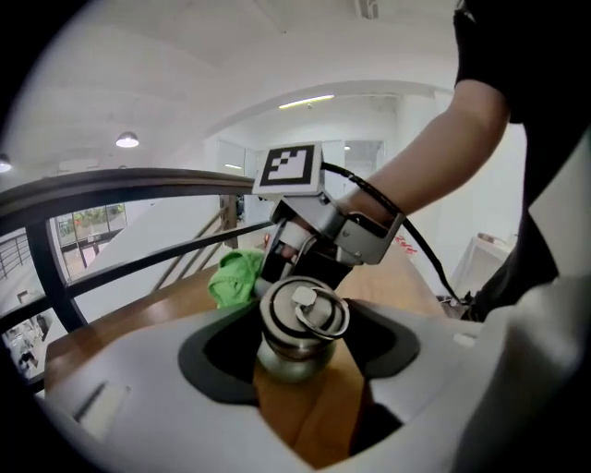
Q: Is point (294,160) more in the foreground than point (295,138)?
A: yes
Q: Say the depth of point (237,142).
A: 295.4 centimeters
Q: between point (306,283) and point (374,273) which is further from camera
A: point (374,273)
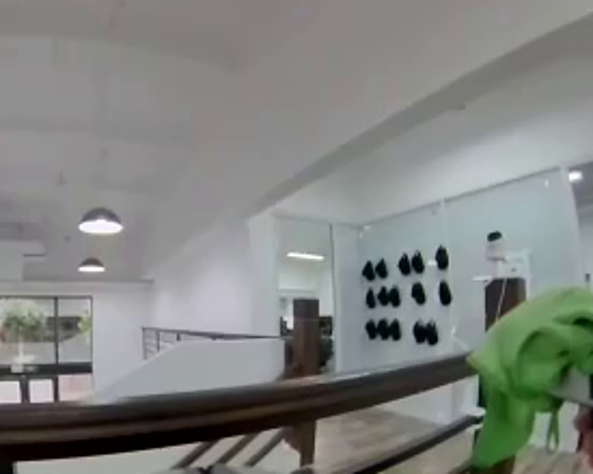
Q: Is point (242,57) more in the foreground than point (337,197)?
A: yes
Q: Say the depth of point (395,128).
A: 187.0 centimeters
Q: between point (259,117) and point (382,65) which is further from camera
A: point (259,117)
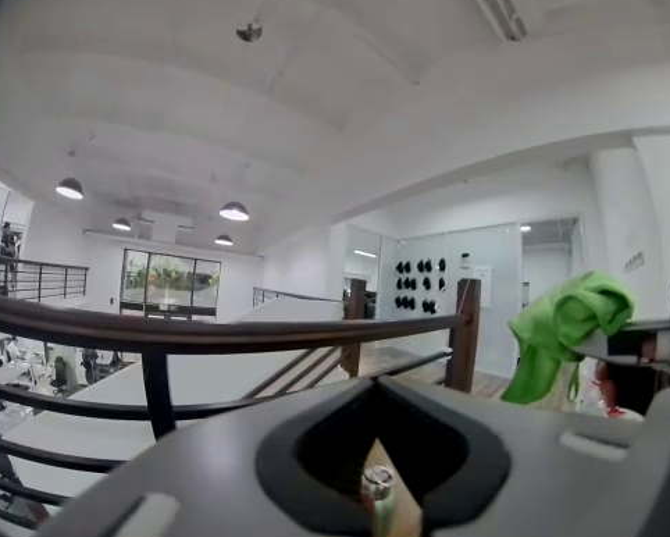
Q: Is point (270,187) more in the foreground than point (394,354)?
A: no
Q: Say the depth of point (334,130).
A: 296.7 centimeters
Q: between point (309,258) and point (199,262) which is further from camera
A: point (199,262)
